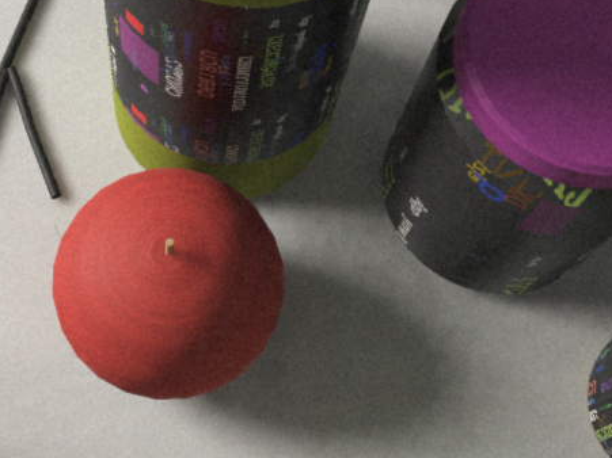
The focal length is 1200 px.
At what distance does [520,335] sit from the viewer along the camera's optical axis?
1.533 feet

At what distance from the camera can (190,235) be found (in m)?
0.387

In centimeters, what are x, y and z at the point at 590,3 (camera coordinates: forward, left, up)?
(37.1, -8.6, 6.9)

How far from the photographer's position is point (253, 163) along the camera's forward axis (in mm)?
436

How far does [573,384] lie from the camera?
464 millimetres

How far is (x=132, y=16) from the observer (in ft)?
1.174

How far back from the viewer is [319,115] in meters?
0.429

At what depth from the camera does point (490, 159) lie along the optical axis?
14.61 inches

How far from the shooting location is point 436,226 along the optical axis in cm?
43.2

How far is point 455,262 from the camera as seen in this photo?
445mm
